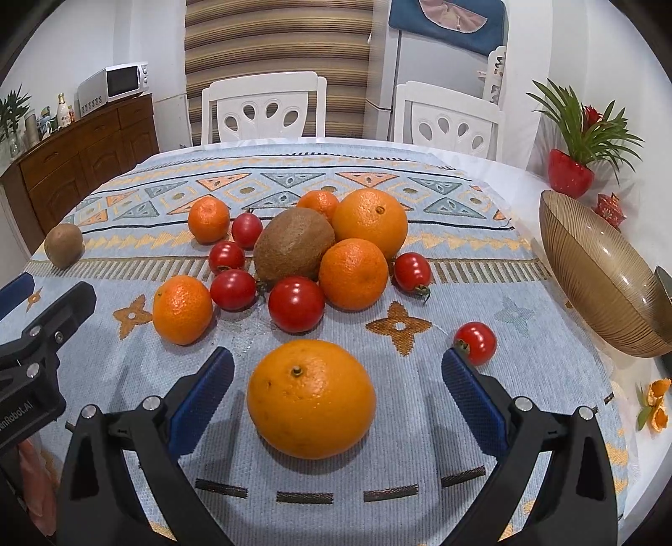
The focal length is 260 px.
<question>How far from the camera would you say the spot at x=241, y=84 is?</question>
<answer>roughly 541mm</answer>
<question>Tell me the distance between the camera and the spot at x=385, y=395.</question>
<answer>roughly 130mm</answer>
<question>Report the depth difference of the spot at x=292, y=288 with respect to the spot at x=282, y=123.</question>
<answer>roughly -476mm</answer>
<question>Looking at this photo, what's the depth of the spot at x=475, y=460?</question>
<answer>roughly 97mm</answer>
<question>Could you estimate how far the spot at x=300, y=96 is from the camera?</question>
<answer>roughly 587mm</answer>
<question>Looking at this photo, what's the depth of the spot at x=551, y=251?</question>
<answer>roughly 195mm</answer>
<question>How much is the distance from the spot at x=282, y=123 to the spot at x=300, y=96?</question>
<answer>roughly 94mm</answer>
